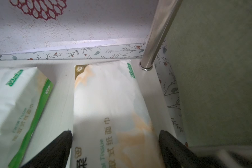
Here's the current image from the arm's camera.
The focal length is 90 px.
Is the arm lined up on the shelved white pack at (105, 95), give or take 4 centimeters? Yes.
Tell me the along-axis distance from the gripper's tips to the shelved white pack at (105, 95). It's 30 millimeters.
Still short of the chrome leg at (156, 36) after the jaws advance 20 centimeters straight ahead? No.
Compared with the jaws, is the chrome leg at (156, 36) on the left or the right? My answer: right.
